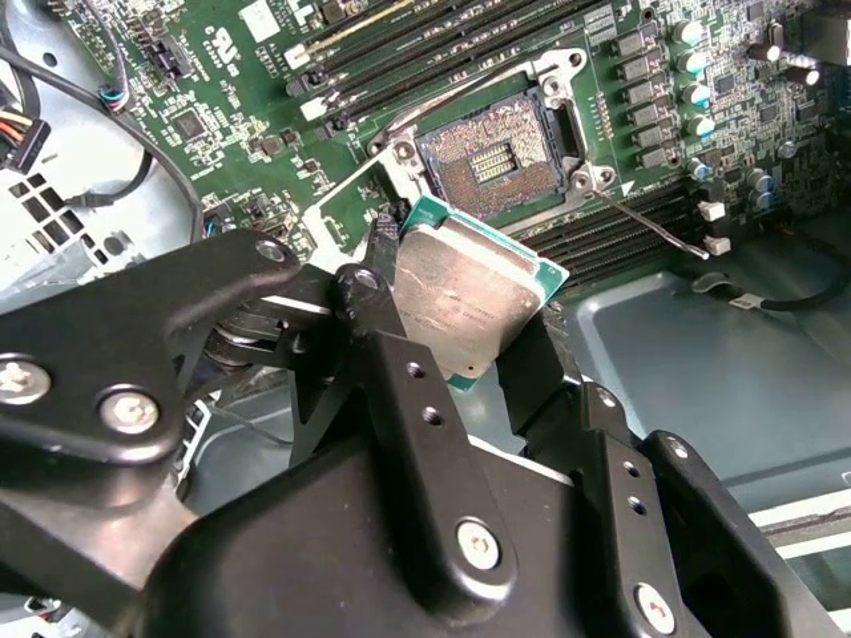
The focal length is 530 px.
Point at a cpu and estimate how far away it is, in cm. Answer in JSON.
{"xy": [472, 285], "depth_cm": 14.1}
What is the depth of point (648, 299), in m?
0.28
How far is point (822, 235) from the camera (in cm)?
25.1
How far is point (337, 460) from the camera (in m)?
0.07
